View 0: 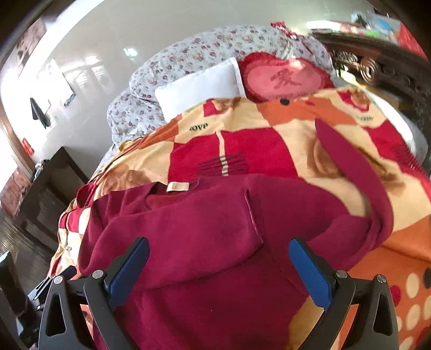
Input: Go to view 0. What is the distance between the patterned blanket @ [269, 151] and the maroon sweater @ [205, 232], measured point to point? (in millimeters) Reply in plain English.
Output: My estimate is 205 mm.
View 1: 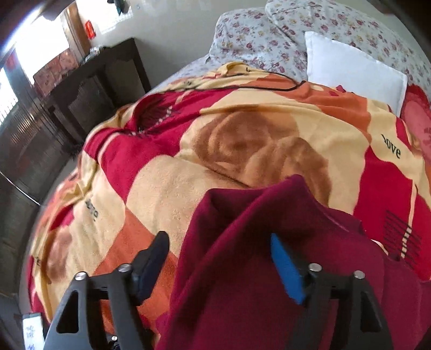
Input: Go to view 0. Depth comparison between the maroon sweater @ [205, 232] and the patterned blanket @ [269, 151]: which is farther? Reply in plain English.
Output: The patterned blanket, by depth.
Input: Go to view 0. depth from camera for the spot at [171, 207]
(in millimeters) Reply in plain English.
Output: The spot at [171, 207] sits about 220 mm away.
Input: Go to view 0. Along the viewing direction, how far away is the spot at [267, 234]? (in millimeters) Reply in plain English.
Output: Around 168 mm.
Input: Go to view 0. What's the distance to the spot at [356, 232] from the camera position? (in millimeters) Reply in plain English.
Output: Roughly 126 mm.
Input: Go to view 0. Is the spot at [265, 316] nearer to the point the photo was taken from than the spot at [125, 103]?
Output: yep
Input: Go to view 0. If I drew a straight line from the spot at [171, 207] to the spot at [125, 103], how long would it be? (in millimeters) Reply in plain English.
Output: Around 854 mm, point to point.
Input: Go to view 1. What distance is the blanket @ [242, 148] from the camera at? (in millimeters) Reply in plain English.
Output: I'd estimate 189 mm.
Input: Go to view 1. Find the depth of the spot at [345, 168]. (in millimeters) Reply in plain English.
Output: I'd estimate 169 mm.
